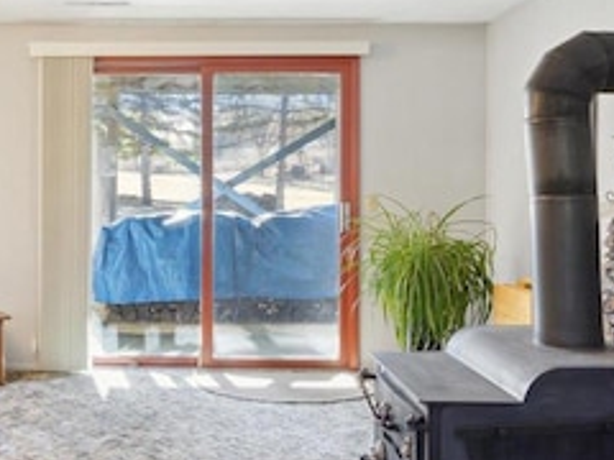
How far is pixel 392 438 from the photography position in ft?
9.51

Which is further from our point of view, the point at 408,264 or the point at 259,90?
the point at 259,90

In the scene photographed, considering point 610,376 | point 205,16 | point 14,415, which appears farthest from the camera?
point 205,16

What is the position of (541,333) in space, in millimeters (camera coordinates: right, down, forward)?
(746, 331, 2786)

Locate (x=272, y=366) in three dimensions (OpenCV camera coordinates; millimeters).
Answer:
(-253, 910, 5480)

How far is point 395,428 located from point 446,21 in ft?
10.9

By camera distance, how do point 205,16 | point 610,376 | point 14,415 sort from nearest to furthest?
point 610,376 → point 14,415 → point 205,16

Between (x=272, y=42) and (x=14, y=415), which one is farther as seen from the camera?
(x=272, y=42)

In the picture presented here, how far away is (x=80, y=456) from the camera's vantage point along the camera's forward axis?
3675mm

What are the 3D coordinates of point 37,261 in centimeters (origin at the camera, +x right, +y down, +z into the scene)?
(-182, 21, 523)

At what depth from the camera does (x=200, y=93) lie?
535 centimetres

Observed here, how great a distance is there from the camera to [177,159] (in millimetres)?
5367

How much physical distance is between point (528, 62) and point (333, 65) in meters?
1.26

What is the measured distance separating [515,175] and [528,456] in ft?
9.16

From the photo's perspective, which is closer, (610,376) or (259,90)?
(610,376)

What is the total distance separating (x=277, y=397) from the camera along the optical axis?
4841 mm

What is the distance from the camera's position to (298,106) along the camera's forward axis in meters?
5.48

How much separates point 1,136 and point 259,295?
2052 millimetres

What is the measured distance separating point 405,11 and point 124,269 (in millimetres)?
2480

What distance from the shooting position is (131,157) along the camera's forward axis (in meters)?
5.34

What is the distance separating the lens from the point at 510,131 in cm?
515

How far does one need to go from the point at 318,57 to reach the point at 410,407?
329 centimetres

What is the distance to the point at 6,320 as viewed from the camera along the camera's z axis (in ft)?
16.4
